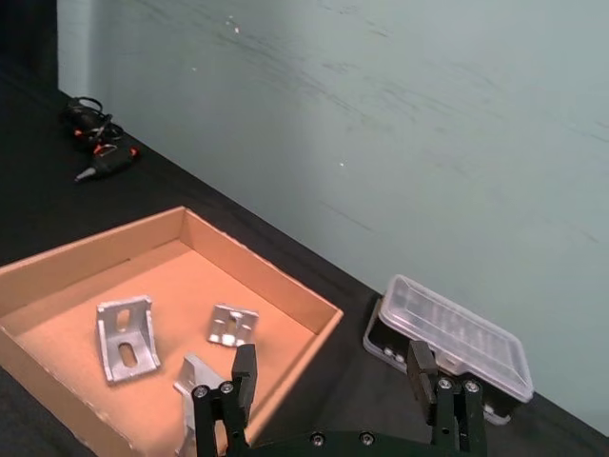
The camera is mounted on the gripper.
Locate any angle irons with one point.
Answer:
column 127, row 337
Locate any box and estimate the distance from the camera (mm).
Answer:
column 267, row 275, 373 millimeters
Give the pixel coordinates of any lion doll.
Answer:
No lion doll in view, so I can't say.
Distance of the surface at column 242, row 17 relative to the surface at column 107, row 366? Tell me briefly.
Answer:
About 714 millimeters, straight-line.
Looking at this photo, what's the depth of the surface at column 105, row 97? Tell me briefly.
Answer:
Roughly 993 millimeters.
